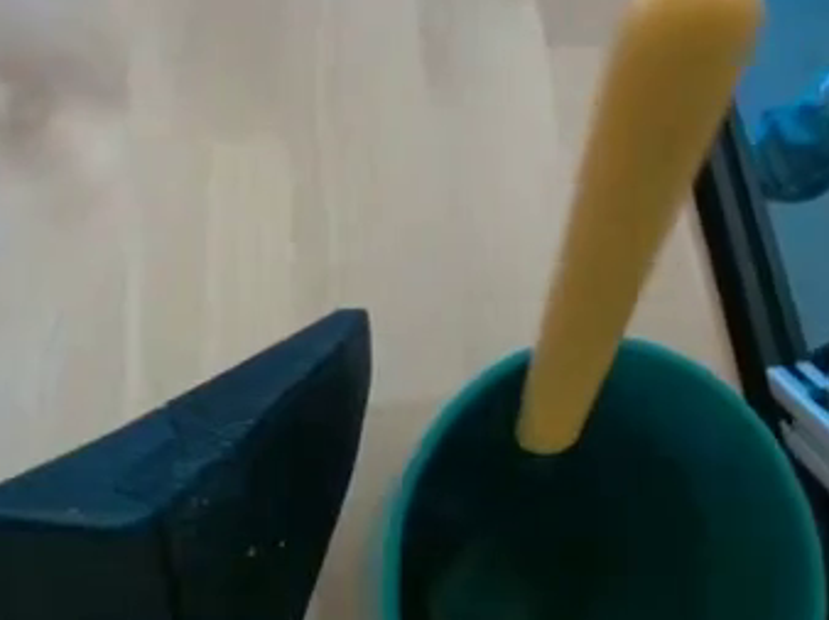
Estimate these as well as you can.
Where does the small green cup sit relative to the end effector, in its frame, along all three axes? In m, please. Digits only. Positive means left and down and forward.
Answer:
(-0.023, 0.052, 0.033)
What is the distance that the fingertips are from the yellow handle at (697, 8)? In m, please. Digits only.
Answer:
0.048
